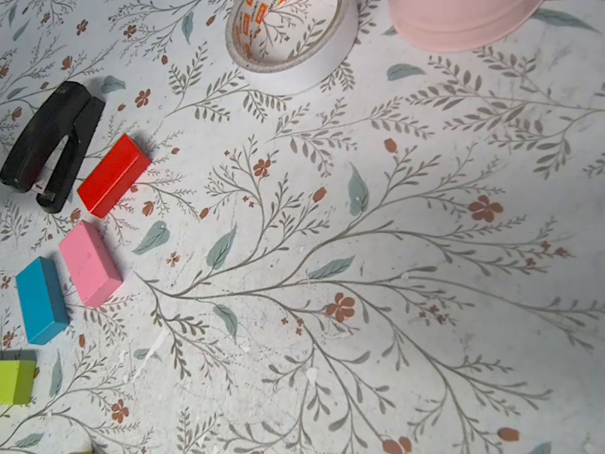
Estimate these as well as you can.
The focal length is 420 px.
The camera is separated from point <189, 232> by 294 mm.
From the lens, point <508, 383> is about 205 mm away.
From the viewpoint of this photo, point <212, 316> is 266 mm away.
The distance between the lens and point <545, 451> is 193 mm.
